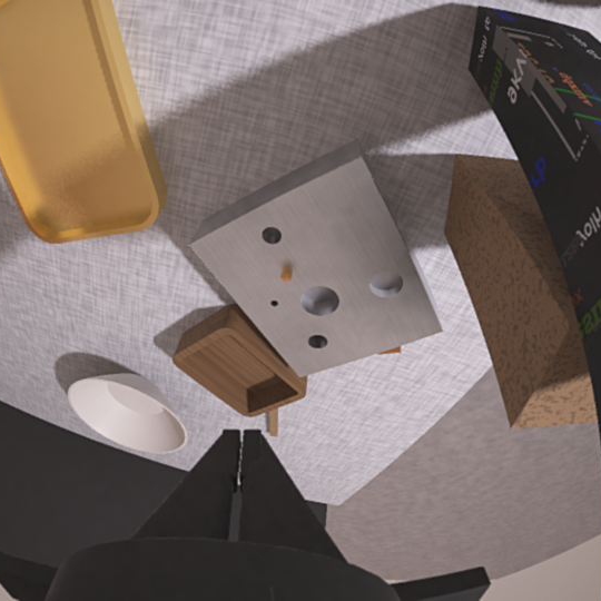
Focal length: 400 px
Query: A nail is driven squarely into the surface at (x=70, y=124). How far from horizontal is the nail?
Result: approx. 90 degrees
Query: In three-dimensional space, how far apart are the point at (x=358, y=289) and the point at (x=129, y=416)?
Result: approx. 13.2 in
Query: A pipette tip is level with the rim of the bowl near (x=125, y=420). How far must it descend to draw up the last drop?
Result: approx. 1.4 in
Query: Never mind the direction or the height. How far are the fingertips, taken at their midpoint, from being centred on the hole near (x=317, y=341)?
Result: approx. 4.0 in
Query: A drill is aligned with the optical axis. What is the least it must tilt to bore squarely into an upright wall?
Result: approx. 50 degrees
